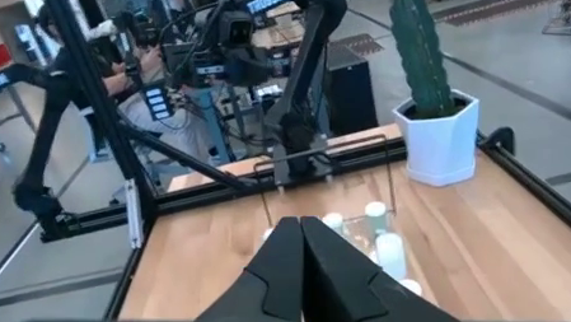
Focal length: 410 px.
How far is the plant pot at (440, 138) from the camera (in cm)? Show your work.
Physical size ≈ 11.9 cm
Opposite edges: (408, 146), (476, 132)
Apparent size = √((476 - 408)² + (146 - 132)²) = 69 px
Distance = focal length × physical size / apparent size = 410 × 11.9 / 69 = 70.7 cm
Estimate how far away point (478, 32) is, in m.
4.601
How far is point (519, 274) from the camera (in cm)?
54.8
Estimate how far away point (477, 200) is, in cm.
70.7
